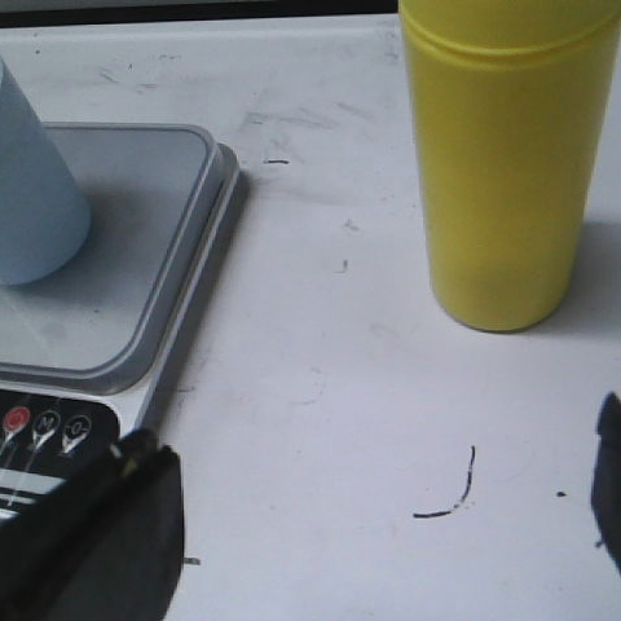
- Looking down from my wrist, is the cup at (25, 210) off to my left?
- Yes
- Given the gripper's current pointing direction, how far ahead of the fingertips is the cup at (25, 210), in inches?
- The cup at (25, 210) is 5.9 in ahead.
